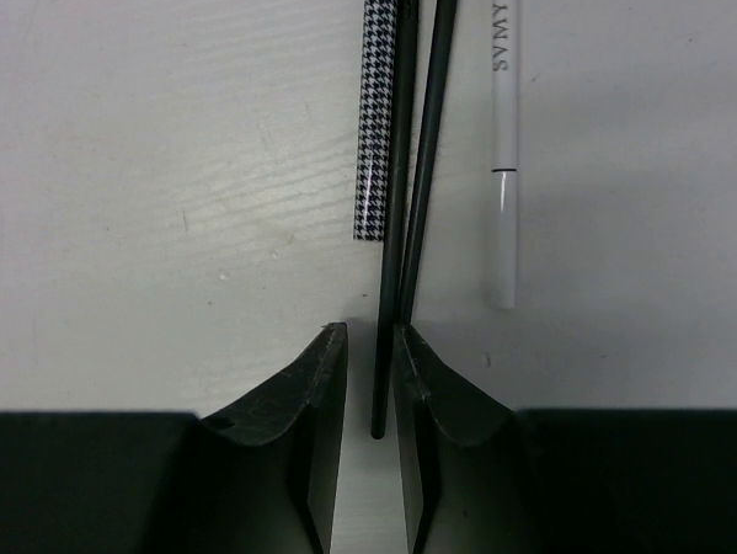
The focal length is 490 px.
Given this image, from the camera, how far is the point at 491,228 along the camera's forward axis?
0.467 ft

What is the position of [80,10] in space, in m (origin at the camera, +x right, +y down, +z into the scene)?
(-0.092, -0.085, 0.152)

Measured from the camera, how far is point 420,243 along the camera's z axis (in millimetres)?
144

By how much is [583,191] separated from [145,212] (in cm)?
13.6

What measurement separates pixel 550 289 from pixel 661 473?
0.117 meters

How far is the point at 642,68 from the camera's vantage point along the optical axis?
132 mm

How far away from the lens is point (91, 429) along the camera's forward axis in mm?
34

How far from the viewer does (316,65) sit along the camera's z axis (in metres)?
0.144

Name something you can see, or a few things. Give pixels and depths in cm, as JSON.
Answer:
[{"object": "houndstooth pen", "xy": [375, 110], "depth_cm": 14.0}, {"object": "white pen", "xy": [505, 159], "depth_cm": 14.0}]

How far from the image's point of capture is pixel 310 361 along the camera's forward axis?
110 millimetres

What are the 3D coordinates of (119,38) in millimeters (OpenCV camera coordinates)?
(-79, -76, 151)

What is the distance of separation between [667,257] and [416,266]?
0.071m

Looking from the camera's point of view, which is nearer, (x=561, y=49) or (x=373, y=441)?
(x=561, y=49)

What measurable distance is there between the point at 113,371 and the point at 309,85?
11.5 cm

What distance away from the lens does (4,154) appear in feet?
0.530

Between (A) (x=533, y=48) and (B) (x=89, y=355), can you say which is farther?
(B) (x=89, y=355)

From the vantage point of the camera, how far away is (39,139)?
15.9 cm
